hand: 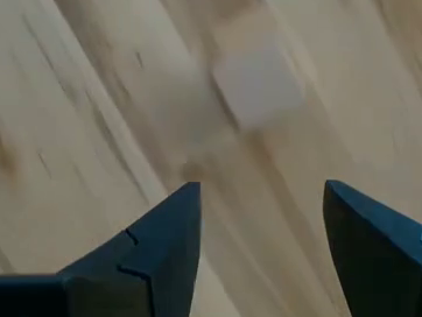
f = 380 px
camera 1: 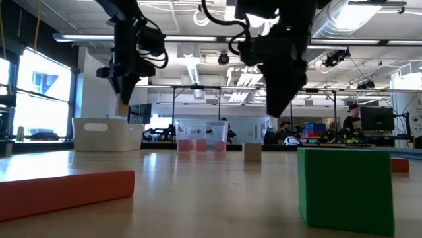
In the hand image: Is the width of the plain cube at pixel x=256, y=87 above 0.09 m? no
